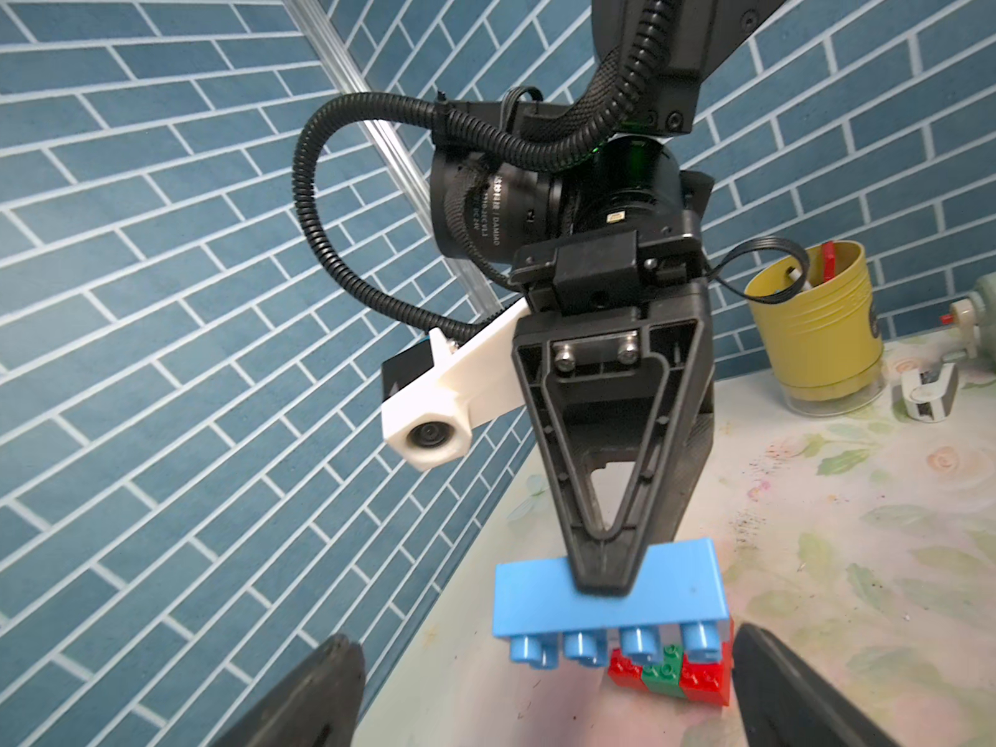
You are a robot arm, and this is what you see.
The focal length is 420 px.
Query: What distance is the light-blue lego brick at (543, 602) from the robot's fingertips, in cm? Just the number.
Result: 1.6
